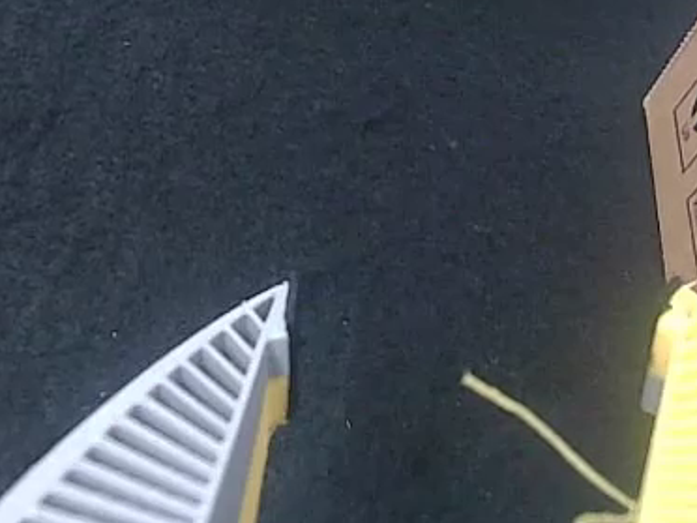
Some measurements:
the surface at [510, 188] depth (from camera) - 9.2 inches
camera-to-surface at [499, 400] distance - 7.9 inches
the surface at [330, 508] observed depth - 7.1 inches
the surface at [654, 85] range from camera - 10.2 inches
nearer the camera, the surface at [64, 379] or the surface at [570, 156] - the surface at [64, 379]
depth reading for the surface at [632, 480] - 7.7 inches
